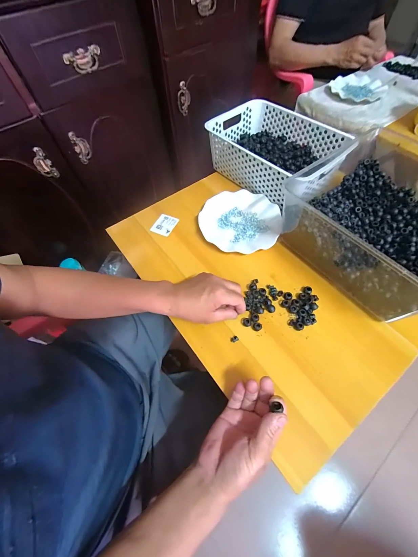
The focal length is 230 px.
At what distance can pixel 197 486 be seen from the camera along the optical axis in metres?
0.277

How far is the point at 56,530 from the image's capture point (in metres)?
0.199

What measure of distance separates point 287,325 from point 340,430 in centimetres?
16.6

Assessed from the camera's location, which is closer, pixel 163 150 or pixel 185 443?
pixel 185 443

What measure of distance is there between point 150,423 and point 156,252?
1.082 ft

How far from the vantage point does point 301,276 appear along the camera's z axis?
47.4 cm

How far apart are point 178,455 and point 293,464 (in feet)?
0.632

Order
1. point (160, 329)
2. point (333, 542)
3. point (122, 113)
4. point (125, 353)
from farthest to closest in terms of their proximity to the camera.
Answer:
point (333, 542)
point (122, 113)
point (160, 329)
point (125, 353)

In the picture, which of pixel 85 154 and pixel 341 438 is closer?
pixel 341 438

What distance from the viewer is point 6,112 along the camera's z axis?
53.2 cm

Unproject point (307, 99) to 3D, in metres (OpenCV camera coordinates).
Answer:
(0.357, -0.651, 0.848)

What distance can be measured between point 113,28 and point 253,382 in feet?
2.721

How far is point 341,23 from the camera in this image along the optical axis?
978 millimetres

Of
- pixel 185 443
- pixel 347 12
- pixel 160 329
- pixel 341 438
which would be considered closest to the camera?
pixel 341 438

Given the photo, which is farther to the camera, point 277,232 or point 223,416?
point 277,232

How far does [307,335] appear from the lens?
41.2 centimetres

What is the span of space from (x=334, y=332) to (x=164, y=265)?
1.153 feet

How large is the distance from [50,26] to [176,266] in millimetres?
564

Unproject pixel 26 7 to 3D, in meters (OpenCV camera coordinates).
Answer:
(-0.352, -0.525, 0.451)

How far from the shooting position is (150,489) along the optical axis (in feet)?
1.185

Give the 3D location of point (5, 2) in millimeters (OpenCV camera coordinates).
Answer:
(-371, -504, 426)

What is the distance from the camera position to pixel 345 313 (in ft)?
1.422

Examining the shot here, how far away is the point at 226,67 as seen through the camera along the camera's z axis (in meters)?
0.996
